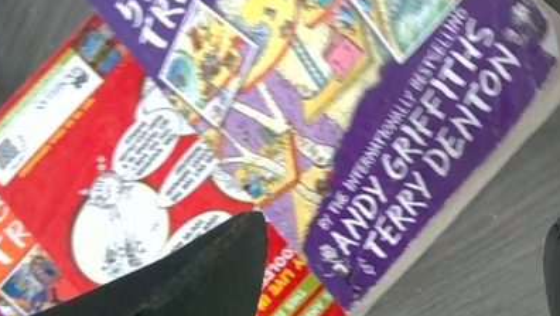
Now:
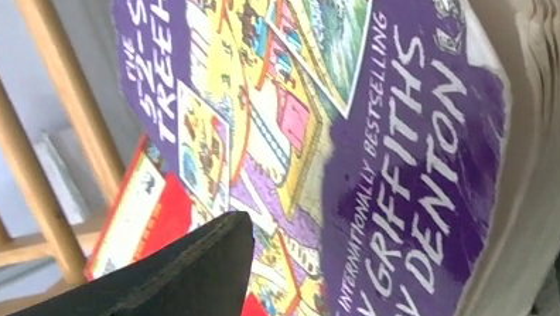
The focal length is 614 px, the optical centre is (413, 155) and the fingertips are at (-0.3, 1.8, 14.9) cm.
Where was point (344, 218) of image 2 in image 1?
[371, 127]
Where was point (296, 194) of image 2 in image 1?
[325, 106]
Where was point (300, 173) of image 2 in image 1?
[336, 92]
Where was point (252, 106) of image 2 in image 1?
[296, 38]
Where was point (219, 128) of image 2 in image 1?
[242, 46]
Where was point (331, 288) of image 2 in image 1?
[339, 174]
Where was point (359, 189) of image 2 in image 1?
[395, 108]
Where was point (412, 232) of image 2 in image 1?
[437, 138]
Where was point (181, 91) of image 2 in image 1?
[196, 8]
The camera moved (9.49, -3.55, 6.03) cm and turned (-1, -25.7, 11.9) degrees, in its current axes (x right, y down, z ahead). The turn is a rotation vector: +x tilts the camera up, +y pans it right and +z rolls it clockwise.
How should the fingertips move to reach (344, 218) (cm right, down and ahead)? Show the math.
In image 1: (371, 127)
Lens distortion: small
Corrected for the turn = (371, 127) rotated by (1, 25.7, -11.9) degrees = (650, 93)
Disparity in x = 650 − 344 = 306 px
Pixels from centre = 650 − 413 = 237 px
Depth = (focal length × move right − pixels from centre × move ahead) ÷ disparity = (614 × 9.49 − 237 × 6.03) ÷ 306 = (5826.86 − 1429.11) ÷ 306 = 4397.75 ÷ 306 = 14.4 cm
Right of the camera = (x − centre x) × depth ÷ focal length = (344 − 413) × 14.4 ÷ 614 = -1.6 cm
Down from the camera = (y − centre y) × depth ÷ focal length = (218 − 155) × 14.4 ÷ 614 = 1.5 cm
Offset = (right, down, depth) − fingertips = (-1.6, 1.5, 14.4) − (-0.3, 1.8, 14.9) = (-1.3, -0.3, -0.5) cm
Between the fingers? yes
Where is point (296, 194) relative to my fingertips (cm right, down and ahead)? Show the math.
In image 1: (325, 106)
Lens distortion: small
Corrected for the turn = (325, 106) rotated by (1, 25.7, -11.9) degrees = (595, 83)
Disparity in x = 595 − 296 = 299 px
Pixels from centre = 595 − 413 = 182 px
Depth = (focal length × move right − pixels from centre × move ahead) ÷ disparity = (614 × 9.49 − 182 × 6.03) ÷ 299 = (5826.86 − 1097.46) ÷ 299 = 4729.4 ÷ 299 = 15.8 cm
Right of the camera = (x − centre x) × depth ÷ focal length = (296 − 413) × 15.8 ÷ 614 = -3.0 cm
Down from the camera = (y − centre y) × depth ÷ focal length = (194 − 155) × 15.8 ÷ 614 = 1.0 cm
Offset = (right, down, depth) − fingertips = (-3.0, 1.0, 15.8) − (-0.3, 1.8, 14.9) = (-2.7, -0.8, 0.9) cm
Between the fingers? maybe
